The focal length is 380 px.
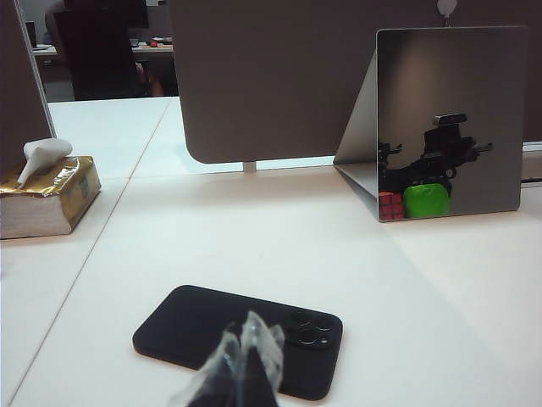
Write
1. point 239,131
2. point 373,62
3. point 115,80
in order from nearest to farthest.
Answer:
point 373,62 → point 239,131 → point 115,80

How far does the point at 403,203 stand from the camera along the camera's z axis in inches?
19.48

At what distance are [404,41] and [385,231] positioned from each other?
0.747 ft

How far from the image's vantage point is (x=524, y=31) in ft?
1.561

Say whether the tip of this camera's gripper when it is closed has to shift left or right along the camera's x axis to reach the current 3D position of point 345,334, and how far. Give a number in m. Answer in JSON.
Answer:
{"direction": "right", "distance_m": 0.065}

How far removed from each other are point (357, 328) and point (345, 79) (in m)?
0.413

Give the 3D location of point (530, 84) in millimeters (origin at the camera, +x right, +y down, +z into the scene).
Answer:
(436, -208, 666)

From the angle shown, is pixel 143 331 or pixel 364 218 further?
pixel 364 218

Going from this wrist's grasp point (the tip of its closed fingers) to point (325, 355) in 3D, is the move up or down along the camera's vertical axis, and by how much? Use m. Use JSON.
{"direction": "down", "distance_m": 0.076}

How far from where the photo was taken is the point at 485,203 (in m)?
0.509

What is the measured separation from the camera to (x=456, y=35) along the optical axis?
46.6 centimetres

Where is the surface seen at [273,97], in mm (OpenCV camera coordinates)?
(-7, -167, 603)

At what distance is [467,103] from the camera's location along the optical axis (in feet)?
1.590

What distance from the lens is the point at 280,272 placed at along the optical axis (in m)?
0.404

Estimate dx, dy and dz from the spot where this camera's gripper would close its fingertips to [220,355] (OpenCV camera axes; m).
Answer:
(-0.035, 0.077, 0.198)

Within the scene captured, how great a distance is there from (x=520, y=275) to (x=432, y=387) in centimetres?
18.5

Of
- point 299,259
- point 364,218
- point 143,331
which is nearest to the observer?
point 143,331

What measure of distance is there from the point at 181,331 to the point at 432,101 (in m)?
0.391

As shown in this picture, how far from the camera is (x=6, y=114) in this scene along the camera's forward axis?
566mm

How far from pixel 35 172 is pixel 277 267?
343 mm

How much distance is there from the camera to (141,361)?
0.995 ft

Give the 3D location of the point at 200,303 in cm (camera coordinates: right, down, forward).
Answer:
(-7.1, 8.9, 34.8)

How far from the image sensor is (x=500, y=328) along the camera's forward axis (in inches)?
12.82

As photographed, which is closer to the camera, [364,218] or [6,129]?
[364,218]

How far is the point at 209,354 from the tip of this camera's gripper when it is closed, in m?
0.219

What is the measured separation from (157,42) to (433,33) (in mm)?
3039

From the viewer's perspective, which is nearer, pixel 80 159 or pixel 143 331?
pixel 143 331
